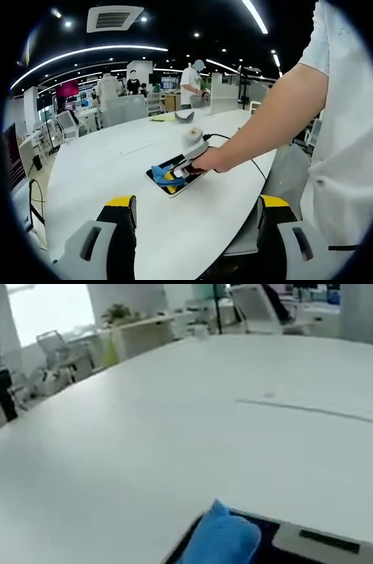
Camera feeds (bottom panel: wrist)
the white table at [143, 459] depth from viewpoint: 27.2 centimeters
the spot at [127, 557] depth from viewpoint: 16.3 centimeters
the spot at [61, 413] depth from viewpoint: 48.0 centimeters
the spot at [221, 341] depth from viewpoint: 88.1 centimeters
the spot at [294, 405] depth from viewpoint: 33.7 centimeters
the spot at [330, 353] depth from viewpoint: 60.5 centimeters
